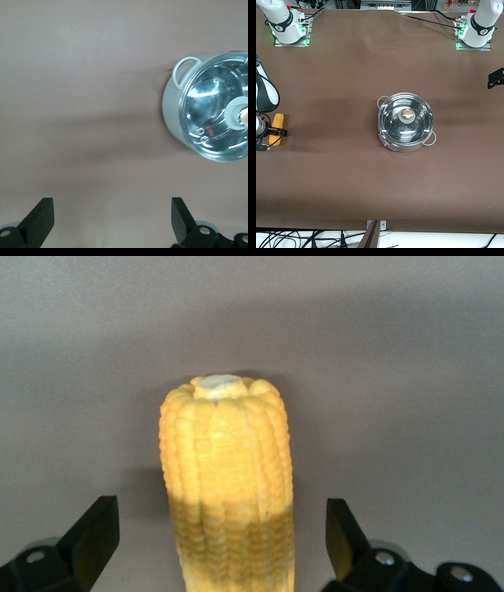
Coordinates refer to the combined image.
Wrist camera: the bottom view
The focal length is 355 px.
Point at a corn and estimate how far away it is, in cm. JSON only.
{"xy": [227, 477], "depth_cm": 12.3}
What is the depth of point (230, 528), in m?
0.129
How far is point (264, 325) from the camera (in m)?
0.152
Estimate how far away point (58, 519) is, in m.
0.176
